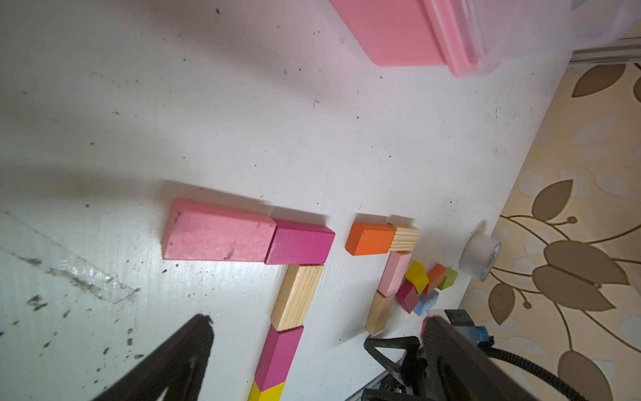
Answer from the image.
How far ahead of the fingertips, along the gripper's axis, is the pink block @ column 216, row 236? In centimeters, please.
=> 4.5 cm
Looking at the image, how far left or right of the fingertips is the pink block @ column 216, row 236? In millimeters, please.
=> left 60 mm
